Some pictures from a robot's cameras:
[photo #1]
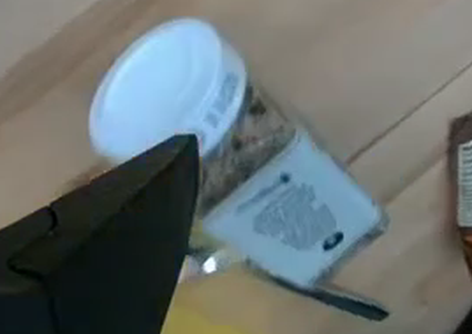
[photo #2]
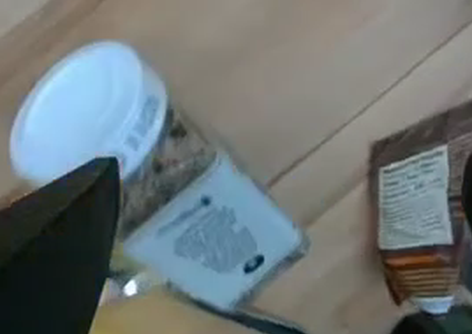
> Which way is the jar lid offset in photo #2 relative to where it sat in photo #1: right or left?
left
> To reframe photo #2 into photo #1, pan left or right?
left
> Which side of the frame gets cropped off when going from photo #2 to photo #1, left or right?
right
